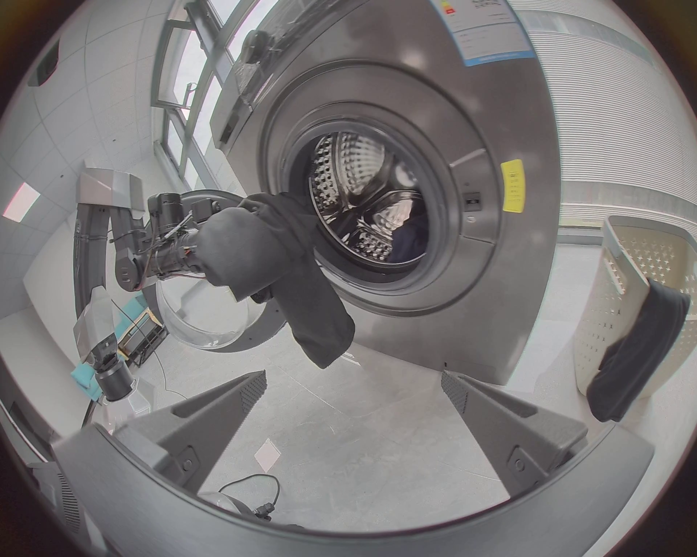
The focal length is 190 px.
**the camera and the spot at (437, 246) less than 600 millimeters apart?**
yes

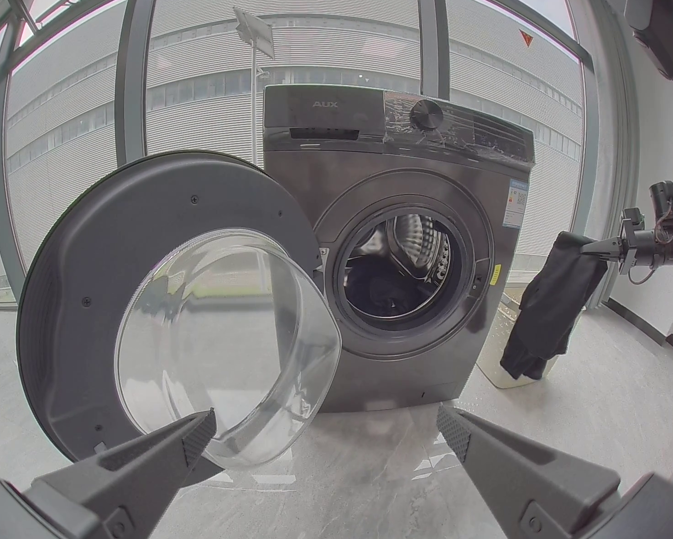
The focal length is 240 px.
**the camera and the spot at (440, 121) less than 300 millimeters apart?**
no

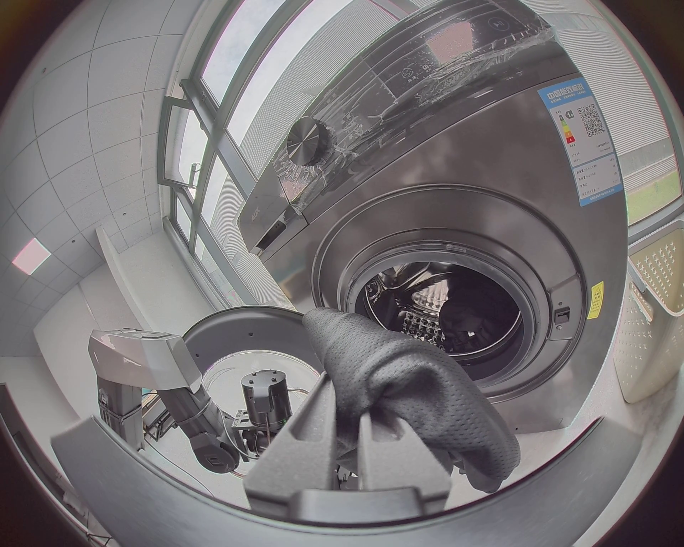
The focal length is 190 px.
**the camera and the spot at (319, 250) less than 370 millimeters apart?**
yes

